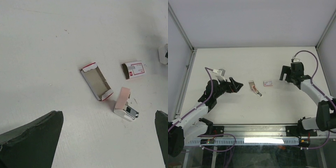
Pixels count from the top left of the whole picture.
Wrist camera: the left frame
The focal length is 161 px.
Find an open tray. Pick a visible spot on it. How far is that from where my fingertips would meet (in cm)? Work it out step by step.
Where the fingertips would meet: pixel (107, 114), depth ~ 14.9 cm
Open tray: pixel (96, 81), depth ~ 32.6 cm
Forward = object depth - fingertip depth = 32.6 - 14.9 = 17.7 cm
Right of the fingertips ~ -2.3 cm
Down from the fingertips ~ -4.4 cm
Straight-line distance = sqrt(forward**2 + right**2 + down**2) = sqrt(17.7**2 + (-2.3)**2 + (-4.4)**2) = 18.4 cm
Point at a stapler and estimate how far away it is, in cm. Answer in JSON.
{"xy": [123, 102], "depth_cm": 29.0}
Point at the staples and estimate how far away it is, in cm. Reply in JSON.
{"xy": [134, 70], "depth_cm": 39.1}
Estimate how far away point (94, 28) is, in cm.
36.6
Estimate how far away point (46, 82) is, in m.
0.27
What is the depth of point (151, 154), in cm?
36.8
